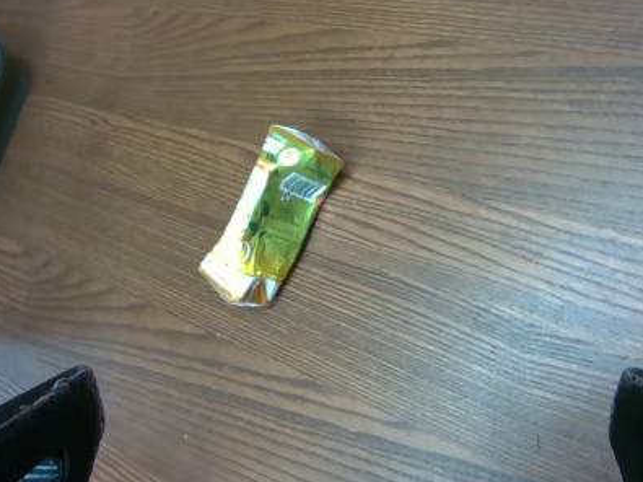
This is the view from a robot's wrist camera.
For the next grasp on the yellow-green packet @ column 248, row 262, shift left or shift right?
left
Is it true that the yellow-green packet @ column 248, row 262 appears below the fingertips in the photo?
no
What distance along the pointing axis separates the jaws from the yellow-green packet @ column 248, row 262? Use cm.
26.0 centimetres
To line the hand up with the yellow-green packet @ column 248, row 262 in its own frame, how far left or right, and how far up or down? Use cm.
7.8 centimetres left, 12.9 centimetres down
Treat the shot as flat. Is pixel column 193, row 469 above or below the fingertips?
below
